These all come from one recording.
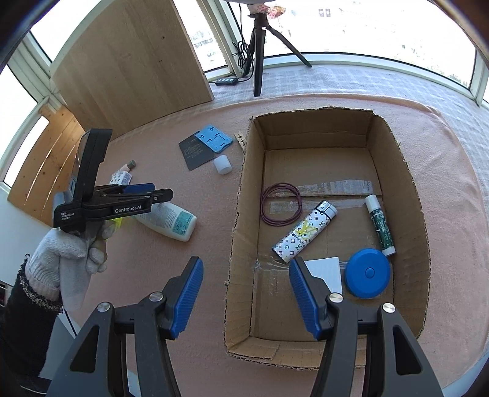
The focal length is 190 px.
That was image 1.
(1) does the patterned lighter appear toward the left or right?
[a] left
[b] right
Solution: b
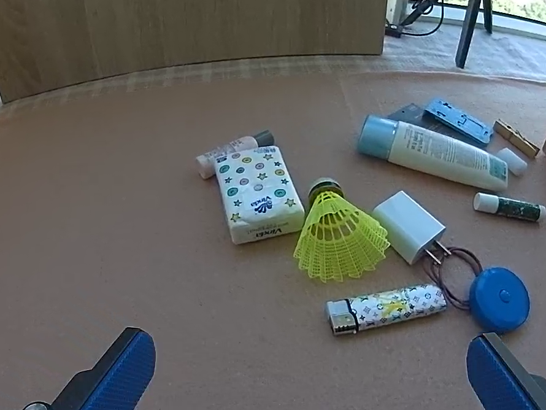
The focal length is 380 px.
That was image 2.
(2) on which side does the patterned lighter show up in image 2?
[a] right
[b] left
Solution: a
